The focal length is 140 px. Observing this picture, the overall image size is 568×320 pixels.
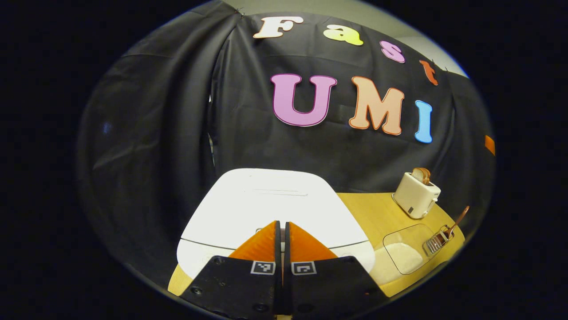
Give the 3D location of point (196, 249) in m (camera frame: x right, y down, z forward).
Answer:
(-0.088, 0.100, 0.097)

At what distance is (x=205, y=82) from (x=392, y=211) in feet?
3.521

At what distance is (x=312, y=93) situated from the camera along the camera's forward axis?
1.940 feet

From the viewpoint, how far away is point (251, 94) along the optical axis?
0.612m

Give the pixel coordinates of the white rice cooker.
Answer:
(266, 200)

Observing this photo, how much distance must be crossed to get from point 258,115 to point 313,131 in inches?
10.95

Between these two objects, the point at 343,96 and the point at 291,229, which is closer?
the point at 291,229

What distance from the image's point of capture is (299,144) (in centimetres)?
68.1

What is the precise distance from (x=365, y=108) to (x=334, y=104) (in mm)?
161

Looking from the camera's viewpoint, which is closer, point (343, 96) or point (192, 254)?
point (192, 254)

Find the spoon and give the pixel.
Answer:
(459, 218)

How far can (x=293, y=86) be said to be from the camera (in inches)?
23.27

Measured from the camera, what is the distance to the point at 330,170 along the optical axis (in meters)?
0.705

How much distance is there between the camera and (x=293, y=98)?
0.612m

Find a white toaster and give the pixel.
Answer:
(416,193)

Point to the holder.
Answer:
(437, 241)

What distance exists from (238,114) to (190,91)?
10.73 inches

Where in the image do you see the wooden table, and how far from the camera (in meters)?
(373, 213), 0.457 meters

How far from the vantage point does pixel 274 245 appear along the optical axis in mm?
97

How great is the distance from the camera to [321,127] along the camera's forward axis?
2.095ft

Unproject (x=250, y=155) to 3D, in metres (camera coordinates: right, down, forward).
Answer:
(-0.167, -0.038, 0.708)

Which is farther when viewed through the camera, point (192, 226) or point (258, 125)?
point (258, 125)
